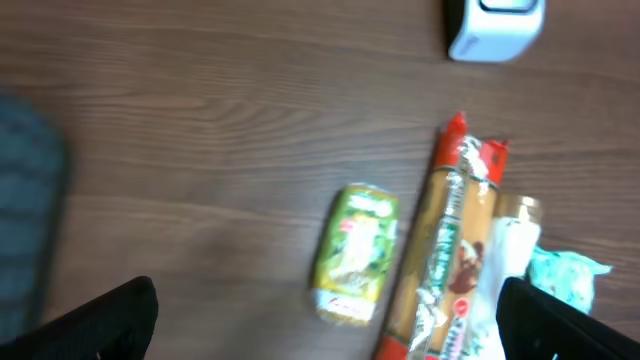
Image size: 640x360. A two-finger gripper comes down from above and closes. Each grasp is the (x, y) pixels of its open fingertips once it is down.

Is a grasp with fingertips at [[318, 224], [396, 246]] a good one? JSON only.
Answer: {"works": true}

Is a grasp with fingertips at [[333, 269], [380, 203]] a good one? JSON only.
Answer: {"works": false, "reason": "too_narrow"}

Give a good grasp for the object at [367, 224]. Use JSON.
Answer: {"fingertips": [[312, 240], [392, 265]]}

